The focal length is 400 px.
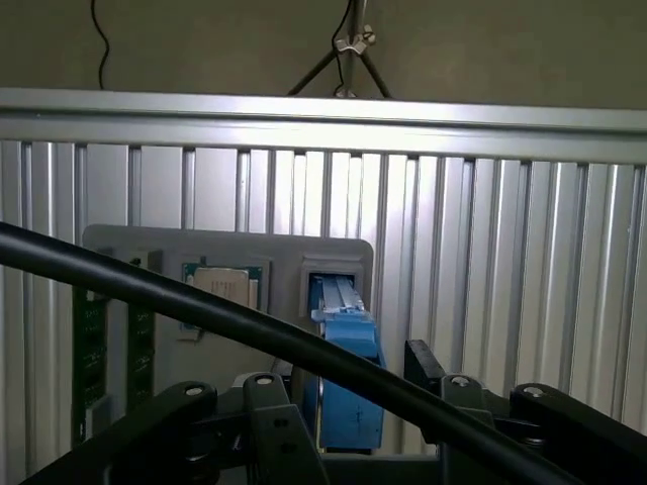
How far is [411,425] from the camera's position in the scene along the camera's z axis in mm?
292

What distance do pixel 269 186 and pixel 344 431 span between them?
0.195m

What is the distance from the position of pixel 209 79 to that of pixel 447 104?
3.280 ft

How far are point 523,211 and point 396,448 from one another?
0.645 feet

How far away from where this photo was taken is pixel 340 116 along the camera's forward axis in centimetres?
28.1

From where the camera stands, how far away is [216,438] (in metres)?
0.094

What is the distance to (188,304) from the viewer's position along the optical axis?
0.069 meters

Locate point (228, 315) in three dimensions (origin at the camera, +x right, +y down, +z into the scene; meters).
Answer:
(-0.017, 0.012, 0.072)

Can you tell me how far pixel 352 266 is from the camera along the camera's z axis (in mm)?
247

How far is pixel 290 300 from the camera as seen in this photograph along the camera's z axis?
0.279 metres

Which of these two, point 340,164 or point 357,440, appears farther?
point 340,164

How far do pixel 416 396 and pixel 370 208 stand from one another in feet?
0.699

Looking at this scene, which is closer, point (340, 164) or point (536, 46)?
point (340, 164)

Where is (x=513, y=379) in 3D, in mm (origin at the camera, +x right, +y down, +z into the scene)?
(139, 97, 290)

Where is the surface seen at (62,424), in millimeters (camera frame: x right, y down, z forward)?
(-197, 135, 297)

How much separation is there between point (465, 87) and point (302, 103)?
1.011 m

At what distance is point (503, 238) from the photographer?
285 millimetres

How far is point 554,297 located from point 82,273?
305 millimetres

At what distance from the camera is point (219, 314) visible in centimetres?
7.1

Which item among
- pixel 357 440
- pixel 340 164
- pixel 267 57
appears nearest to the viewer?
pixel 357 440

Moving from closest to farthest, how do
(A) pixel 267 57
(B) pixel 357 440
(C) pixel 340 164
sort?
(B) pixel 357 440, (C) pixel 340 164, (A) pixel 267 57

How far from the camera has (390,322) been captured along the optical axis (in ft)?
0.945

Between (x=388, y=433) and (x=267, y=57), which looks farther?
(x=267, y=57)
